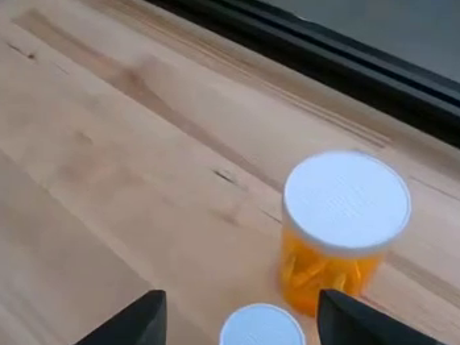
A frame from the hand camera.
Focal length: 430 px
If you stood in front of the camera, facing it, which way, left or right, would you turn your head to look straight at the white cap at (344,233)?
Left.
If a hook dragged the white cap at (344,233) horizontally until it reached the nearer side edge of the picture, would it move left or right?
Right.
